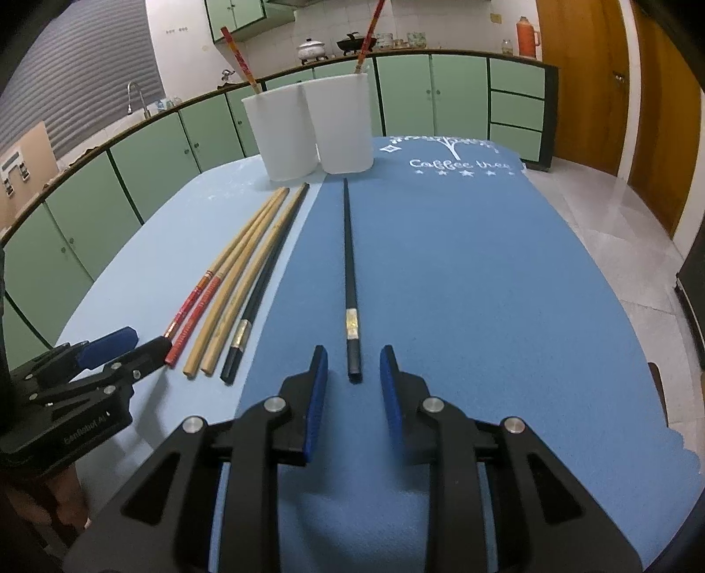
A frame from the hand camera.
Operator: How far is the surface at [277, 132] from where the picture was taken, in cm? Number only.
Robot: 28
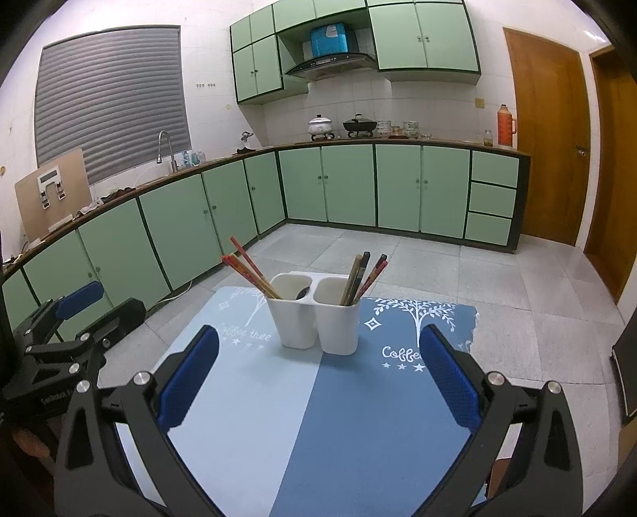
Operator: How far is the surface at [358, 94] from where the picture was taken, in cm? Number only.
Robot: 199
